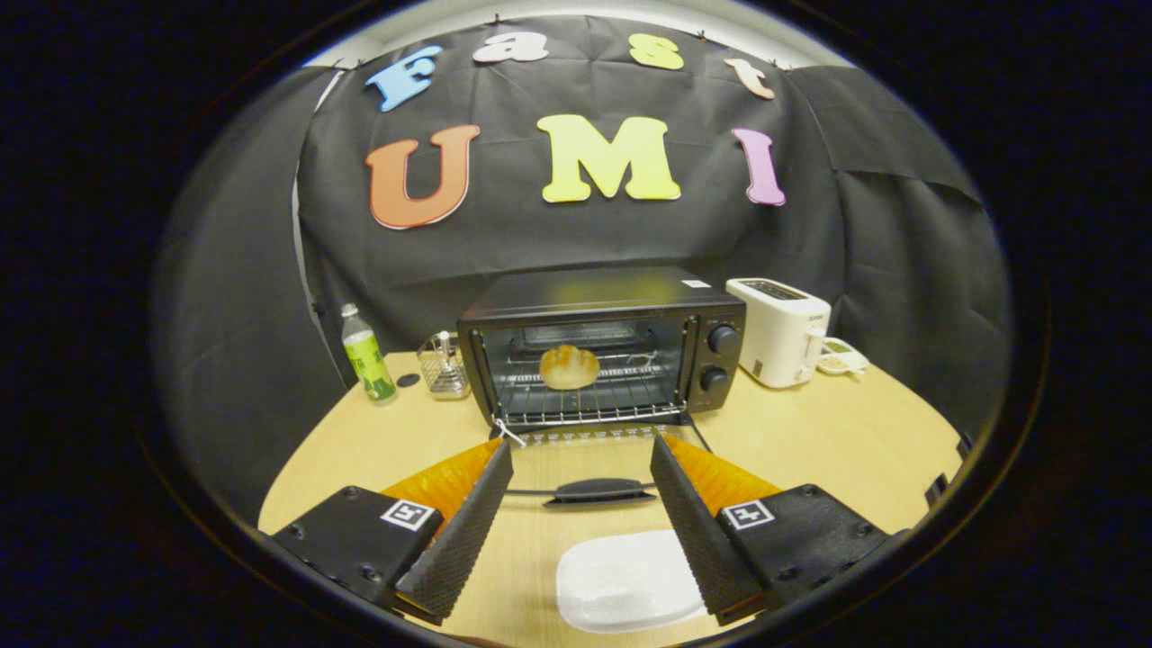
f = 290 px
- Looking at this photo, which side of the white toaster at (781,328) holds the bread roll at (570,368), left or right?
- Left.
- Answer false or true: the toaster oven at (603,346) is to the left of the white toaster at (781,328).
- True.
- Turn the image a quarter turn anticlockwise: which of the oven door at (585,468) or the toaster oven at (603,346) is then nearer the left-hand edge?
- The toaster oven.
